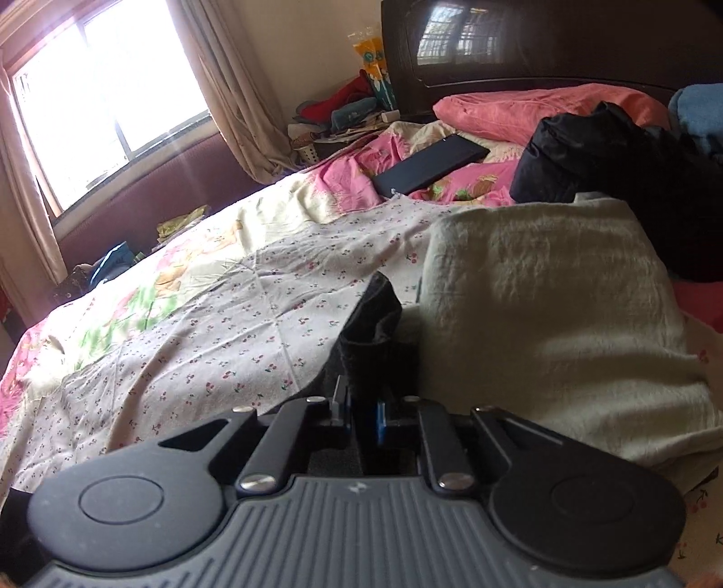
Operator: Which object has the greater depth, pixel (105, 254) or pixel (202, 35)?
Robot: pixel (105, 254)
Operator: Which lies at the greater depth: pixel (197, 199) or pixel (630, 404)?
Robot: pixel (197, 199)
Operator: depth from camera for pixel (445, 524)
Use inches. Don't use digits.
Robot: two inches
Operator: What's the z-distance of pixel (316, 199) from the camera? Use inches. Don't use digits.
Robot: twenty-eight inches
Operator: Depth estimate for pixel (471, 38), please. Use inches. Don't use digits.
Robot: twenty-seven inches
